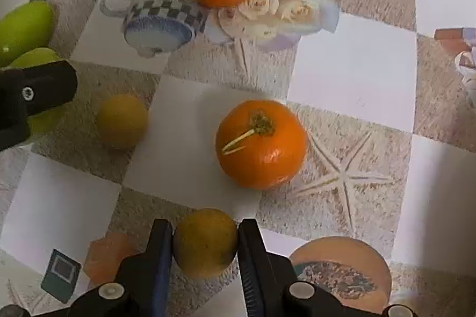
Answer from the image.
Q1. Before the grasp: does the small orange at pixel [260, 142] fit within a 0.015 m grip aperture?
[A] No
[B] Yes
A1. [A]

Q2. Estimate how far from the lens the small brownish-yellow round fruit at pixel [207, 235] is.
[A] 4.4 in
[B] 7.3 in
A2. [A]

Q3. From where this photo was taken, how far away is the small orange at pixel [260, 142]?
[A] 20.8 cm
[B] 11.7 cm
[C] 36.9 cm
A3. [B]

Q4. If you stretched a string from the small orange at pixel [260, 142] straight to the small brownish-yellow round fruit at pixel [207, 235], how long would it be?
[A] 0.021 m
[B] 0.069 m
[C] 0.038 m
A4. [C]

